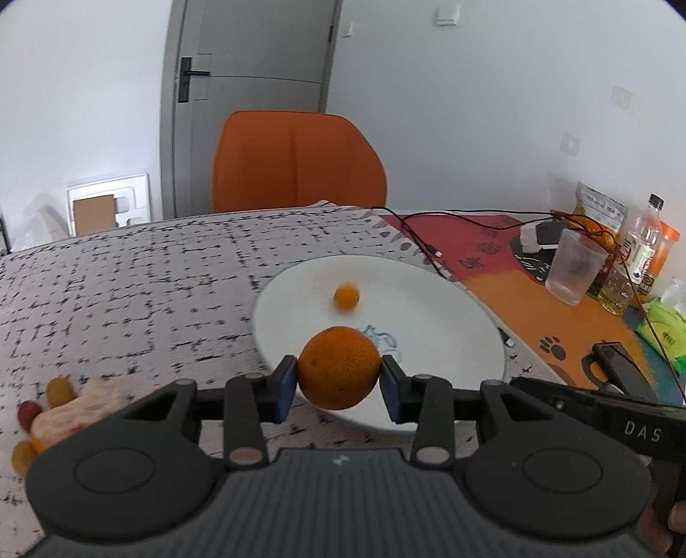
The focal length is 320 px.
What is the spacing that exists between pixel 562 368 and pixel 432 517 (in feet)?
1.121

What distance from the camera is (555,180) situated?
653mm

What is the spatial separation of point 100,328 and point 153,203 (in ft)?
4.852

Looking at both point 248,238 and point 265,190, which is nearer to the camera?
point 248,238

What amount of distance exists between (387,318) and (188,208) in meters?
1.551

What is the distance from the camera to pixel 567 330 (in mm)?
350

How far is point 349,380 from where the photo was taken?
0.128 m

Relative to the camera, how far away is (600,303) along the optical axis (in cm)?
43.5

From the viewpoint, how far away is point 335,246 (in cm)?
42.1

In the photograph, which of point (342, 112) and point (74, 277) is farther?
point (342, 112)

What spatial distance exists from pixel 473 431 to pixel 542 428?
17.3 cm

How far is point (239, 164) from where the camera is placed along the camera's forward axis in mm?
632

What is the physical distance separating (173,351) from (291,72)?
5.415 ft

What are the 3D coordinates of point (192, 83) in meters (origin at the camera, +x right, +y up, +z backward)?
(-0.710, 0.976, -1.180)

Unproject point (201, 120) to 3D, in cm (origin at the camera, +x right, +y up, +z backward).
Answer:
(-68.8, 82.0, -131.2)

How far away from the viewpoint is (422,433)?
0.068 meters

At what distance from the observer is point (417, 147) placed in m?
1.079

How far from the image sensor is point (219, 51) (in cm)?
115.0

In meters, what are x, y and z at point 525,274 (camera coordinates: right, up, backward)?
(0.309, 0.020, -0.469)

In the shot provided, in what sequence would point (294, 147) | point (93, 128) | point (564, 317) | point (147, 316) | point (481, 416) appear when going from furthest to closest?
point (93, 128) → point (294, 147) → point (564, 317) → point (147, 316) → point (481, 416)

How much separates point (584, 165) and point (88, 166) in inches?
76.63

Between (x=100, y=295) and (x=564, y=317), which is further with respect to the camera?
(x=564, y=317)

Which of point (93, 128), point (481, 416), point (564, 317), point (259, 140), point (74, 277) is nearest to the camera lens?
point (481, 416)
